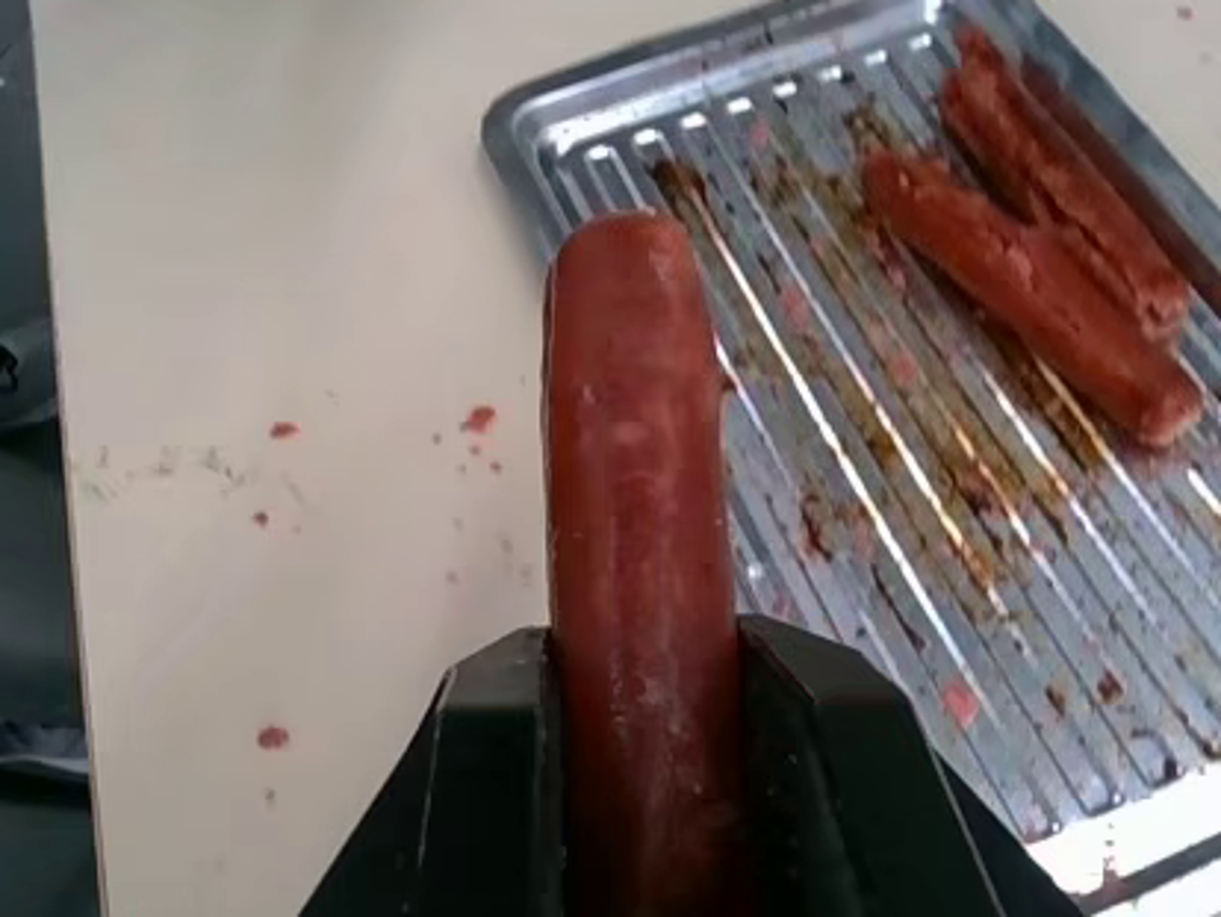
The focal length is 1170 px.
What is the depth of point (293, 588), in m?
0.244
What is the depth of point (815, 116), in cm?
27.9
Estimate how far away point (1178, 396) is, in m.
0.229
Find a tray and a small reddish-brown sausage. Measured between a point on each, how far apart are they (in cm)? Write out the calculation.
Tray: pixel (1213, 659), depth ~ 22.0 cm
Small reddish-brown sausage: pixel (1024, 151), depth ~ 25.5 cm
Difference across the image ~ 11.1 cm
Depth difference = 25.5 - 22.0 = 3.5 cm
Distance = sqrt(difference across the image**2 + depth difference**2) = sqrt(11.1**2 + 3.5**2) = 11.6 cm
